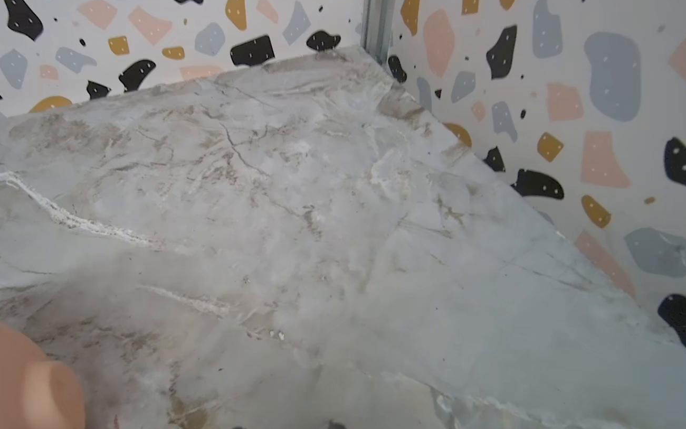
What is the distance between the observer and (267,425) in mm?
175

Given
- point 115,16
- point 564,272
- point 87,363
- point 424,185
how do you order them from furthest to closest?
point 115,16 → point 424,185 → point 564,272 → point 87,363

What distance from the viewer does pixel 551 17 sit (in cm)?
32.1

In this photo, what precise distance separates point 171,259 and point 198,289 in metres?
0.035

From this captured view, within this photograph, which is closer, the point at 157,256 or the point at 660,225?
the point at 157,256

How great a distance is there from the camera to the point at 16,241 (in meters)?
0.240

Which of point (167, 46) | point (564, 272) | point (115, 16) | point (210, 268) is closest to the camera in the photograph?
point (210, 268)

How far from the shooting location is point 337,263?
0.819 ft

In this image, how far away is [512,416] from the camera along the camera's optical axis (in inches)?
7.55

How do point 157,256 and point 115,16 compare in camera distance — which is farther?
point 115,16

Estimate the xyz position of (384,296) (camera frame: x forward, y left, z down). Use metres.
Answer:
(0.235, -0.025, 0.050)

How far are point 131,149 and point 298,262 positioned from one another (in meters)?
0.212

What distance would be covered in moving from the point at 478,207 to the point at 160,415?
25.8 cm

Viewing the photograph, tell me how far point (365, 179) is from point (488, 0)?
7.94 inches

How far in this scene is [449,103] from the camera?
1.447 ft

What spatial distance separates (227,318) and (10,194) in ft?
0.797

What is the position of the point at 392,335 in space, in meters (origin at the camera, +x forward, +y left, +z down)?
(0.216, -0.028, 0.068)

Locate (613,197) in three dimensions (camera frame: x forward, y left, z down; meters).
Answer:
(0.300, -0.197, -0.010)

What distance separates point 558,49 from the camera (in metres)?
0.320

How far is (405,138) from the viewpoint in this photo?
0.356m

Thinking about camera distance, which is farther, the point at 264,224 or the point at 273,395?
the point at 264,224

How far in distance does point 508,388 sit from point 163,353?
0.194 metres

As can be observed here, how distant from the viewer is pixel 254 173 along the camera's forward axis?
12.20 inches
